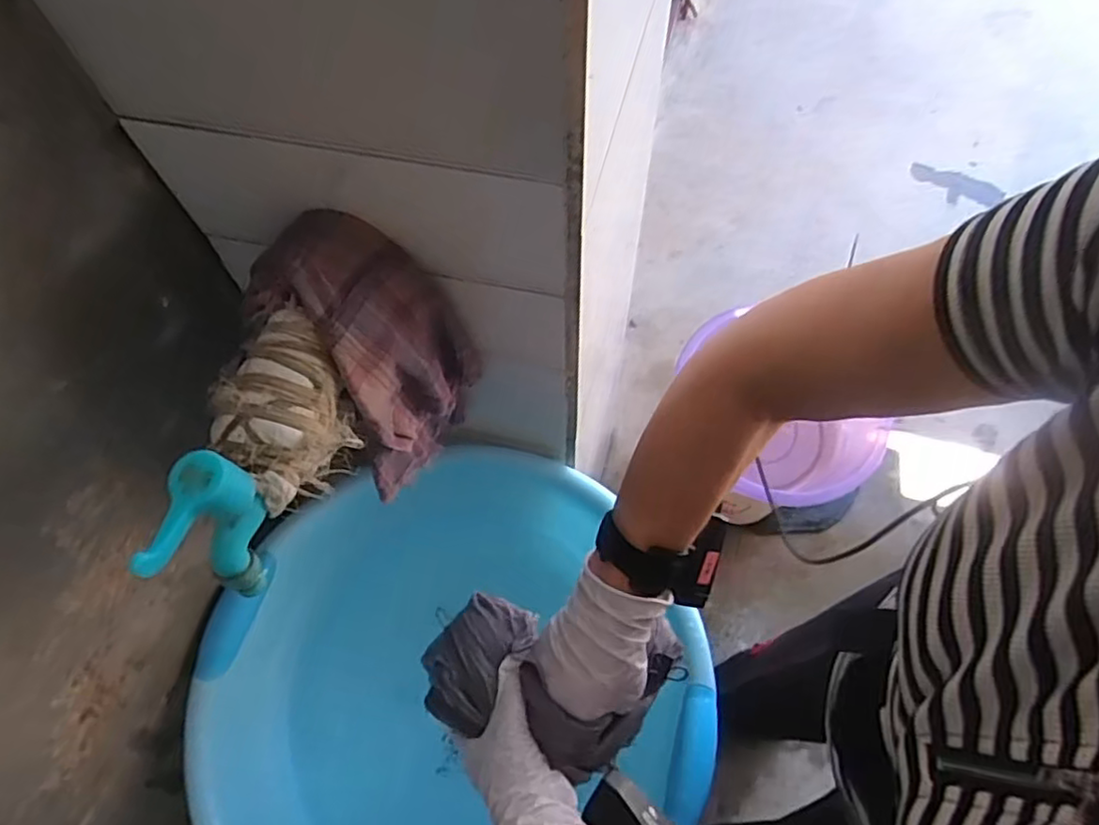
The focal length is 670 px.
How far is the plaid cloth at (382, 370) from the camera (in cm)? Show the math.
Edges: (281, 231), (440, 442)
Actual size: about 18.7 cm
Size in the image = sqrt((440 - 281)^2 + (442 - 231)^2) = 264 px
Distance = focal length * actual size / size in the image = 670 * 18.7 / 264 = 47.5 cm
